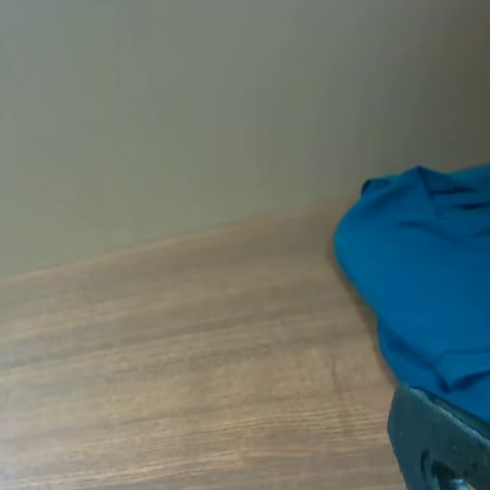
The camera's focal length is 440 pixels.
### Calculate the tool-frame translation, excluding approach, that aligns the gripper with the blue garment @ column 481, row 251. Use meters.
right: 0.253; down: 0.093

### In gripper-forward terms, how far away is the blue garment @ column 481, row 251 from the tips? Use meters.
0.274

